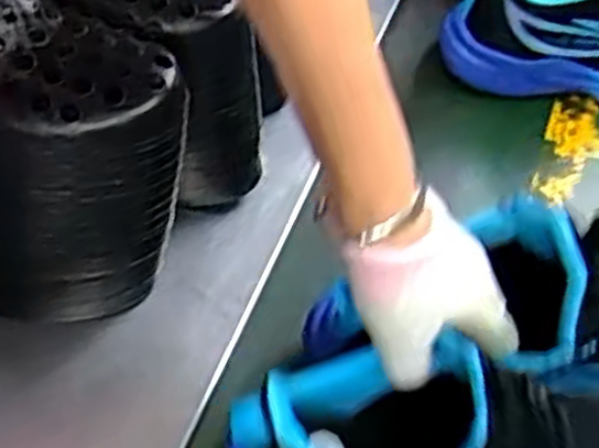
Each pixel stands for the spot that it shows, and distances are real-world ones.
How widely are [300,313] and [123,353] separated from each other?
0.122m

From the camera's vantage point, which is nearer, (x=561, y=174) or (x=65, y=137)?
(x=65, y=137)

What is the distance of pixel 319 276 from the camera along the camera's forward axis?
1.981ft

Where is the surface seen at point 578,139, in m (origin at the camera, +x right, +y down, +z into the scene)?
(0.221, -0.065, 0.734)

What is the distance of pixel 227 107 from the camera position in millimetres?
570

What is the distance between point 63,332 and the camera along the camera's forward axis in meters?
0.575

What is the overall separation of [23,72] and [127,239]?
111 mm

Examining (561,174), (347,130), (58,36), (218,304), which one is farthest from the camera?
(561,174)

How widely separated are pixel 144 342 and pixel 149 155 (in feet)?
0.491

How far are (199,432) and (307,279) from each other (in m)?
0.132

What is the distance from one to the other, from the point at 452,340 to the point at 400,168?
9.0 centimetres

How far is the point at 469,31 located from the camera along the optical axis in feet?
2.411

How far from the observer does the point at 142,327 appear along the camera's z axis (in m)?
0.574

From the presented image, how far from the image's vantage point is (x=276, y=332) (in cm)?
58.9

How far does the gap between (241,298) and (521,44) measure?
0.326 meters

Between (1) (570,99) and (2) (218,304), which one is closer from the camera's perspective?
(2) (218,304)

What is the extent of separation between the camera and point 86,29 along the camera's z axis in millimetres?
470

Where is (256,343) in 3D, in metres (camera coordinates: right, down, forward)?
(-0.030, 0.082, 0.589)

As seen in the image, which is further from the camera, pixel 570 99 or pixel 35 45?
pixel 570 99

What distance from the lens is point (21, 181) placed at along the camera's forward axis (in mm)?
478

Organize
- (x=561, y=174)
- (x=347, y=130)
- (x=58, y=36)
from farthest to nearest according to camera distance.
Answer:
(x=561, y=174) > (x=58, y=36) > (x=347, y=130)

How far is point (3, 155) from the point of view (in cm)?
47.1

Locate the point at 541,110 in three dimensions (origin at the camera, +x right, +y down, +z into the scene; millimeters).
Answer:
(199, -92, 765)
